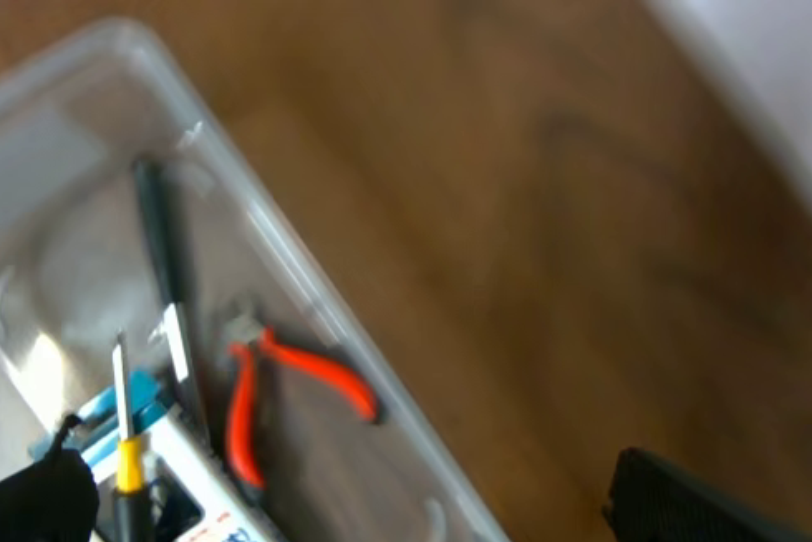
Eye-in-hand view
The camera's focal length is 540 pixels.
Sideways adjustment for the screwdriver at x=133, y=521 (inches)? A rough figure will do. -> Roughly 4 inches left.
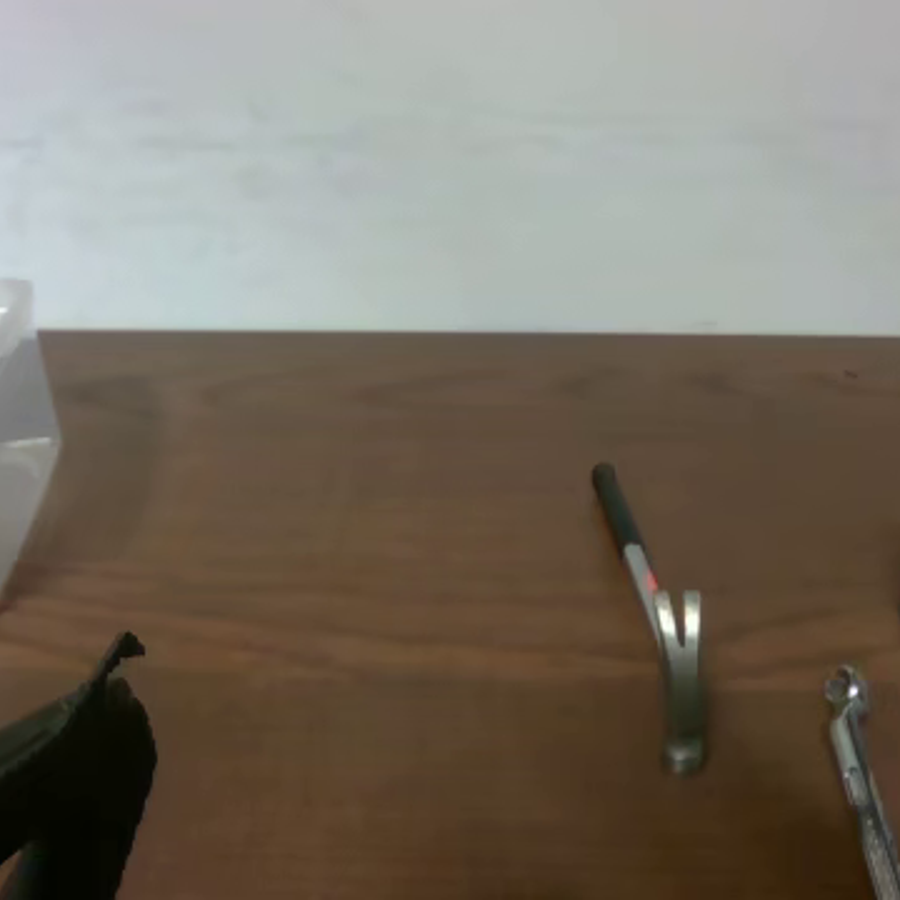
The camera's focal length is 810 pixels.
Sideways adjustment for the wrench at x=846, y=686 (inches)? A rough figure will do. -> Roughly 5 inches right.
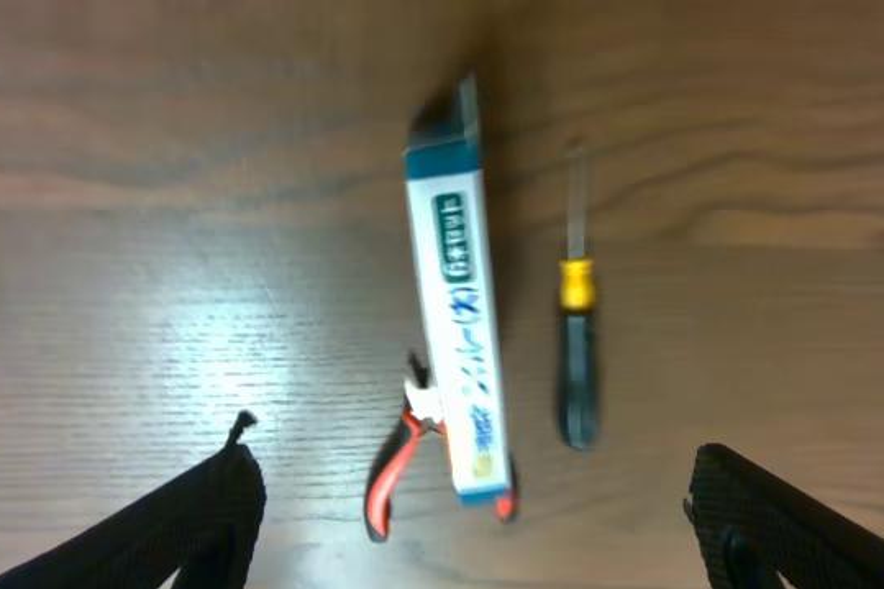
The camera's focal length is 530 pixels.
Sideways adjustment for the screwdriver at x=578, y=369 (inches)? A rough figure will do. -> Roughly 2 inches right.
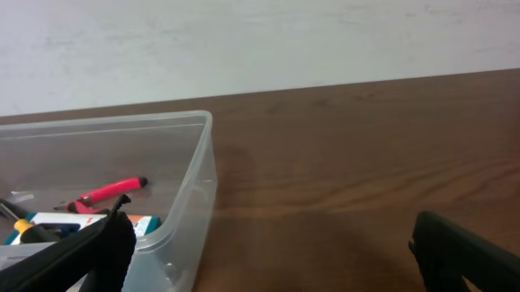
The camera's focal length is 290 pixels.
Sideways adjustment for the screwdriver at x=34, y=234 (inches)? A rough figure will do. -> Roughly 8 inches left.
